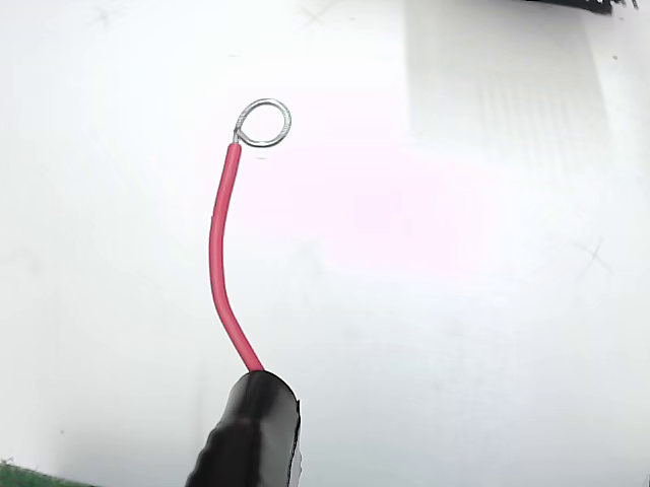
- more distant: point column 81, row 307 or point column 499, row 59: point column 499, row 59
- estimated depth of point column 332, row 305 (millimeters): 244
- range to point column 319, row 95 (millimeters): 283
- point column 596, row 204 depth from viewpoint (millimeters): 263
- range to point column 395, row 200 (millimeters): 262
- range point column 596, row 204 to point column 332, row 305 (millimeters): 113
- point column 606, row 114 z distance from camera (millimeters): 283
